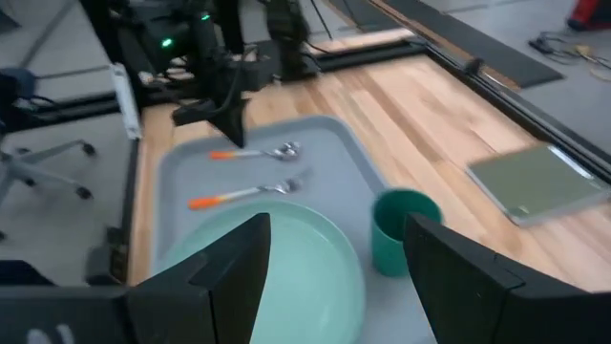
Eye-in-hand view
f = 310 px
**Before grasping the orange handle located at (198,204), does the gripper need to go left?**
Yep.

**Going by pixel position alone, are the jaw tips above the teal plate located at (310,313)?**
Yep.

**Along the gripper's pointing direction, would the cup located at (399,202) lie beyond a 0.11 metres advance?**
Yep.

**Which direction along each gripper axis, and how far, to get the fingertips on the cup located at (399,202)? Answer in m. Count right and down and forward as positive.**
+0.101, +0.110, +0.244

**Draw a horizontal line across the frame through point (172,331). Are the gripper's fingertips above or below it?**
Above.

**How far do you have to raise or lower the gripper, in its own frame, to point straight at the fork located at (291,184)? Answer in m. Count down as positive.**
+0.149

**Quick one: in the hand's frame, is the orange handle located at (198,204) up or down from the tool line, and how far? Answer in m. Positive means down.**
+0.169

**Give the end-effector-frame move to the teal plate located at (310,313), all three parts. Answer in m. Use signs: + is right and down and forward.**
-0.009, +0.237, +0.193

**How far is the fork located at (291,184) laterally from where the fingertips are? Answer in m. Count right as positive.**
-0.041

